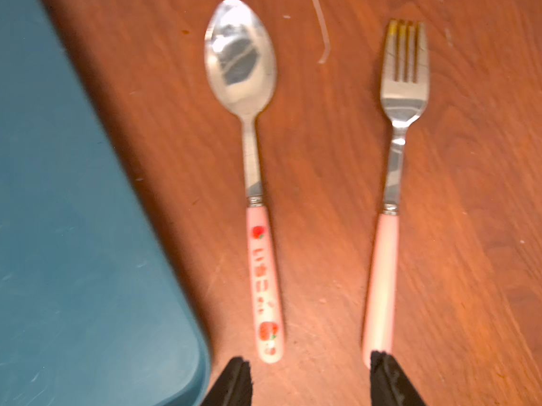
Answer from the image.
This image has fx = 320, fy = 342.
the round spoon lateral side vs the fingertips ... left
the blue tray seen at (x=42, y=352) side relative to gripper (left/right) ... left
forward distance from fingertips along the tool axis to the round spoon ... 4.6 inches
gripper-frame vertical shift to the round spoon ... up: 3.1 inches
the blue tray ahead of fingertips along the tool axis ... 2.3 inches
